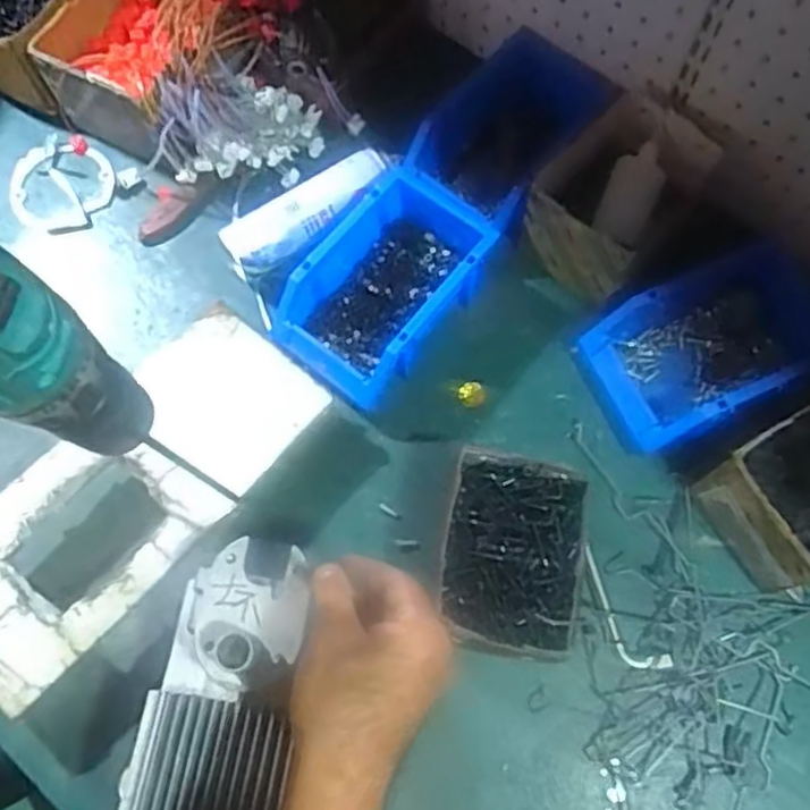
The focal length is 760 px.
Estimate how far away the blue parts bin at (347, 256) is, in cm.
67.3
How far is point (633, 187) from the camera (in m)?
0.626
